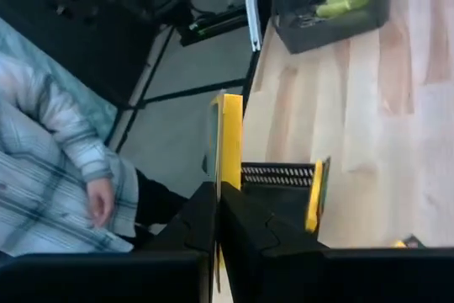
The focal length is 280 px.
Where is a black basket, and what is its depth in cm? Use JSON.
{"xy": [365, 19], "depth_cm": 47.5}
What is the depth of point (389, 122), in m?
0.390
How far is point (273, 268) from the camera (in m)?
0.056
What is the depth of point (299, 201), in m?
0.408
